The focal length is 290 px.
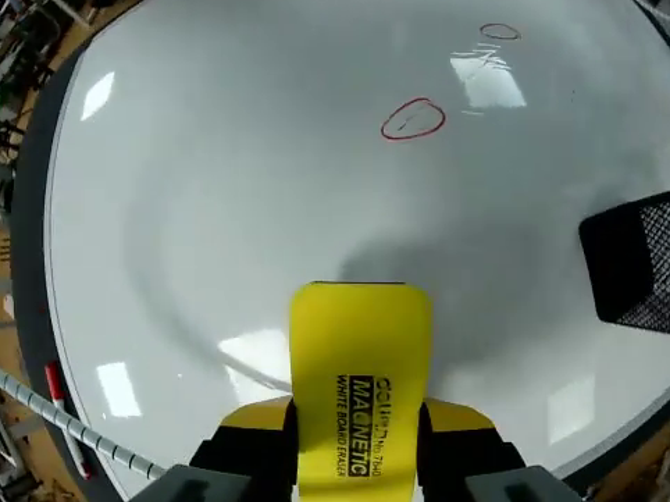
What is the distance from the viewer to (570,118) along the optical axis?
144mm

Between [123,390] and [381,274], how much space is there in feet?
0.699

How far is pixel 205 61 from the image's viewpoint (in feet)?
0.580

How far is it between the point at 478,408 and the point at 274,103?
0.221 metres

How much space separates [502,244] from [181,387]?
217 millimetres

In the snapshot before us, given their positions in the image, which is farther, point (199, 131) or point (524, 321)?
point (199, 131)

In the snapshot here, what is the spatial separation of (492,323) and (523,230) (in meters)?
0.057

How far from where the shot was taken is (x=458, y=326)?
143mm

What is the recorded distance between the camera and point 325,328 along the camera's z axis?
0.091 m

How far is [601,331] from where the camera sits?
13.0 centimetres

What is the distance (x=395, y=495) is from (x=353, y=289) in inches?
3.24

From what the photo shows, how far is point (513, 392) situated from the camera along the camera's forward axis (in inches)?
5.33

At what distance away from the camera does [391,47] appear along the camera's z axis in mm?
161

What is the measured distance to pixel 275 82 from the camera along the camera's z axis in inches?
6.57

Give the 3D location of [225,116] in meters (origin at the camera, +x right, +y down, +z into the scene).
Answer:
(-0.072, -0.089, 0.169)

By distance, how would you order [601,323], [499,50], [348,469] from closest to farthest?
[348,469] < [601,323] < [499,50]

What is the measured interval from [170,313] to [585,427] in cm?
30.2

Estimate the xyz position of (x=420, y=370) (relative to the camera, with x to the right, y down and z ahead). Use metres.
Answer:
(0.028, 0.039, 0.087)

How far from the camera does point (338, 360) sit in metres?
0.089

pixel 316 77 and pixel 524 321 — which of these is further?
pixel 316 77

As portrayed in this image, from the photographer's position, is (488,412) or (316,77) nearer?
(488,412)

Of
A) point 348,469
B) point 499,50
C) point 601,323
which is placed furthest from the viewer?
point 499,50

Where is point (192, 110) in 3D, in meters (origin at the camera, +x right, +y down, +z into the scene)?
(-0.101, -0.100, 0.173)
